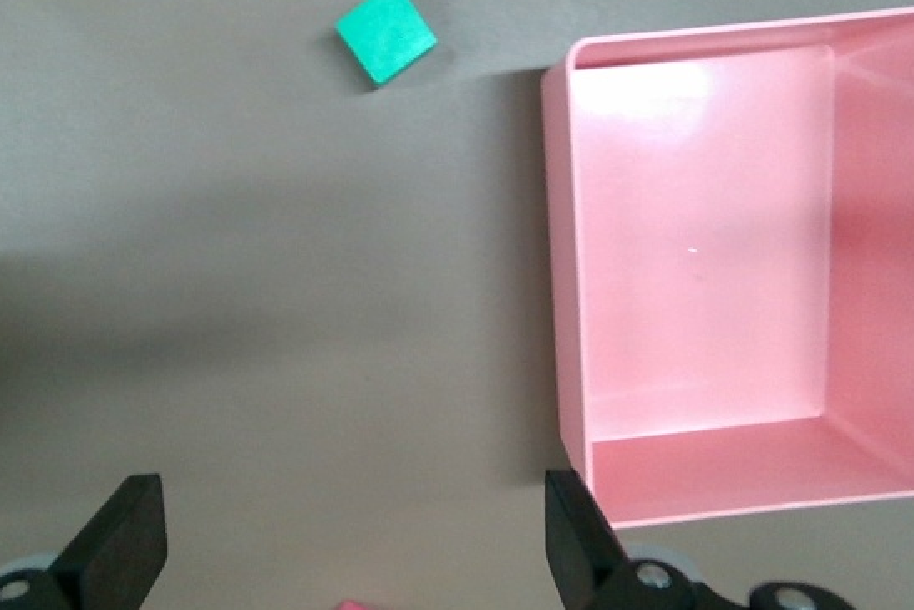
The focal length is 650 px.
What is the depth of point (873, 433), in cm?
48.3
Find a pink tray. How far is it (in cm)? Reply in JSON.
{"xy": [737, 167], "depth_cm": 49.0}
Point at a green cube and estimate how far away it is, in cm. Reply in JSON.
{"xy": [385, 32], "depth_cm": 41.8}
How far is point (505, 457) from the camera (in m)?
0.53
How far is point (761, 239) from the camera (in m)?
0.50
